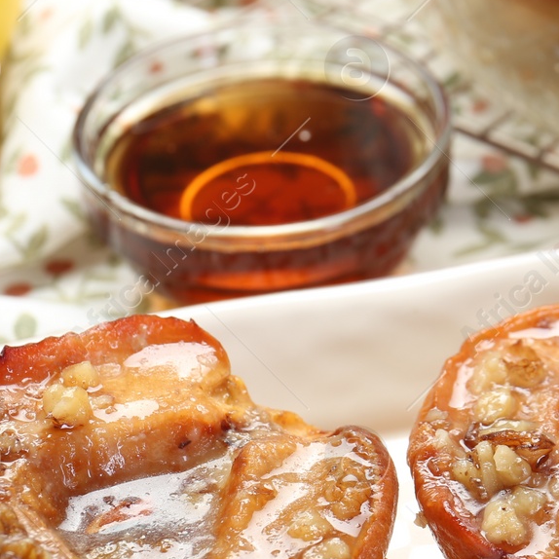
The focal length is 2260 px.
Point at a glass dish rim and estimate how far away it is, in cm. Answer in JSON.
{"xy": [264, 230], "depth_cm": 42.9}
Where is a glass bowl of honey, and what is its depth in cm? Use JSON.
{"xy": [264, 157], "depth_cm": 46.8}
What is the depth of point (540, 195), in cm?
48.9
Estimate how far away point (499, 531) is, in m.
0.348
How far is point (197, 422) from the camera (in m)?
0.358
